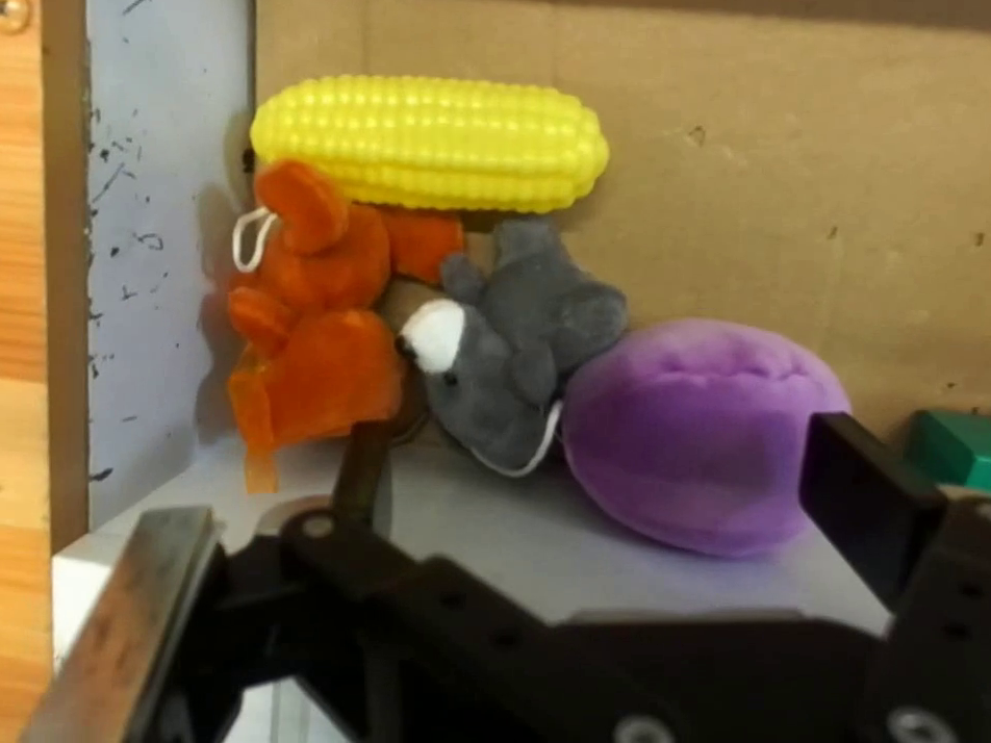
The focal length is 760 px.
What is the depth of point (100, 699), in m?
0.079
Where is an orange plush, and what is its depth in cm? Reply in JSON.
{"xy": [326, 348], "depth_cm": 20.2}
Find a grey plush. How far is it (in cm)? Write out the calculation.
Location: (490, 359)
Opposite edges: (447, 432), (566, 251)
Size in the image = √((566 - 447)² + (432 - 251)²) = 217 px
Actual size ≈ 6.0 cm
Depth = focal length × actual size / size in the image = 760 × 6.0 / 217 = 21.0 cm
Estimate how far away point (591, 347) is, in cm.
19.8
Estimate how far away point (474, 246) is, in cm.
22.8
